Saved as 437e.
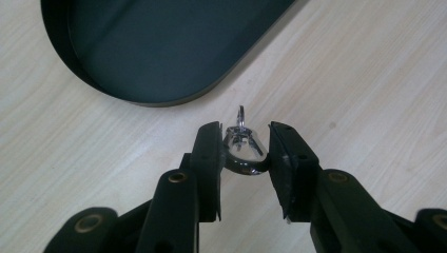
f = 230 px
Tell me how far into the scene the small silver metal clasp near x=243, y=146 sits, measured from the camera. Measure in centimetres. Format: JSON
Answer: {"result_cm": 11.3}
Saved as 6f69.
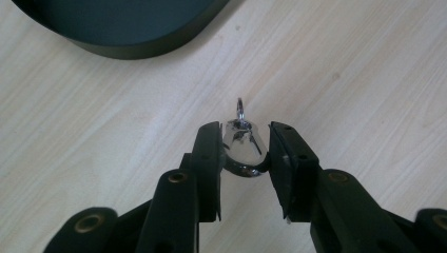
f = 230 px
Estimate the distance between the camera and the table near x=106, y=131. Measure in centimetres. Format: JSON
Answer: {"result_cm": 16.7}
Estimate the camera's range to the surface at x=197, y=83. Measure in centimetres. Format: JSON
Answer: {"result_cm": 17.2}
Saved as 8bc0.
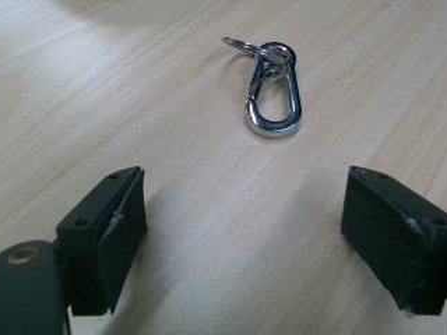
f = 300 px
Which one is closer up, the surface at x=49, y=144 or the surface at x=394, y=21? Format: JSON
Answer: {"result": "surface at x=49, y=144"}
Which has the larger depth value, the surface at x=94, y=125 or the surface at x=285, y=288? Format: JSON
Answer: {"result": "surface at x=94, y=125"}
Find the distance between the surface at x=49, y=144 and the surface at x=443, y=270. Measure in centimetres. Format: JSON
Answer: {"result_cm": 13.5}
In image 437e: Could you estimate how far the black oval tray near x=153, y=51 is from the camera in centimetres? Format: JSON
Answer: {"result_cm": 19.6}
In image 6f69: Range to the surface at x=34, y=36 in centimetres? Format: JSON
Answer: {"result_cm": 16.4}
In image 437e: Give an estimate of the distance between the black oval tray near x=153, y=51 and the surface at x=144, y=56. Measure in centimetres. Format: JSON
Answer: {"result_cm": 0.8}
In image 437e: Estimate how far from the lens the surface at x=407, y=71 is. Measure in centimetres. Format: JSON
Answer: {"result_cm": 21.5}
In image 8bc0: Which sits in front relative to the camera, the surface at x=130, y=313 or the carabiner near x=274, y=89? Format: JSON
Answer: {"result": "surface at x=130, y=313"}
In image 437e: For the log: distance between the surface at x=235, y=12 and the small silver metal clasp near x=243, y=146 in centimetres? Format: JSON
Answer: {"result_cm": 14.2}
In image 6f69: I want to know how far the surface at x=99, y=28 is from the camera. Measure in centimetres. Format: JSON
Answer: {"result_cm": 16.7}
